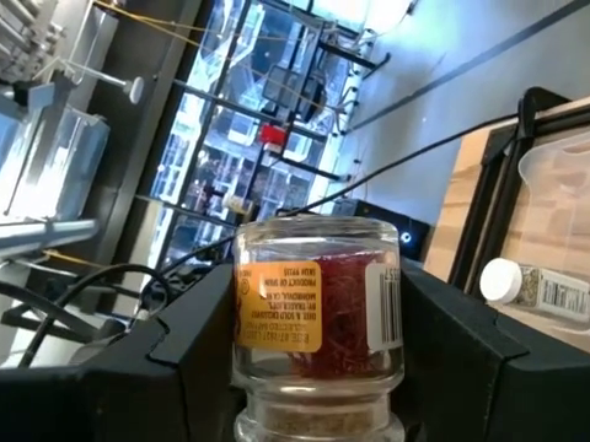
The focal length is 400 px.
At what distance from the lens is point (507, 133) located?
1.848 feet

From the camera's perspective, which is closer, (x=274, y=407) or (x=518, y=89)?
(x=274, y=407)

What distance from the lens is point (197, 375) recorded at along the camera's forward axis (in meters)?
0.067

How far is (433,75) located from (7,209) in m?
3.371

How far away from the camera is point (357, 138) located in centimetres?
347.7

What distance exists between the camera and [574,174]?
1.460ft

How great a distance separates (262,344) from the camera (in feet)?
0.276

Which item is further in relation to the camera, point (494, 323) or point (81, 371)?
point (494, 323)

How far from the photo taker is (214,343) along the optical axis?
7.6 centimetres

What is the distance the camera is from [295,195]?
11.770ft

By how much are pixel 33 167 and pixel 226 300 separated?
3860 millimetres

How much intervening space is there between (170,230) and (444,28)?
8.896 ft

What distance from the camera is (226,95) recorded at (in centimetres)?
367.0

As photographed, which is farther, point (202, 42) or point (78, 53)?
point (202, 42)

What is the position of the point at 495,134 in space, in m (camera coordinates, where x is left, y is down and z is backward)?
(-0.292, -0.126, -0.587)

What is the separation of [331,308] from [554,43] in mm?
2073

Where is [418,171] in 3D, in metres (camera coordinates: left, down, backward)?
(-0.688, -0.279, -2.250)

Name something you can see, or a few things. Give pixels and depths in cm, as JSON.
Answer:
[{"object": "white tray", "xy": [589, 172], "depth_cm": 43.0}, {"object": "jar", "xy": [318, 301], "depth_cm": 8.2}]
